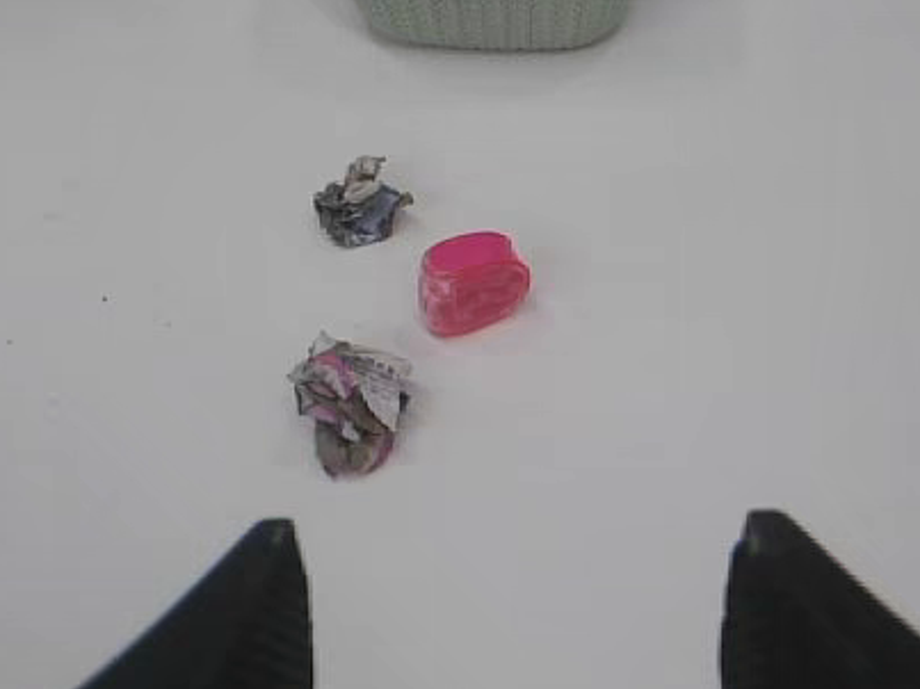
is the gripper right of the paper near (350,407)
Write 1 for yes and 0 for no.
1
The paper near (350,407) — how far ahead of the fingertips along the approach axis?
Approximately 22 cm
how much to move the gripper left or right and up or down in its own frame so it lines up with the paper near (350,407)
5 cm to the left and 11 cm down
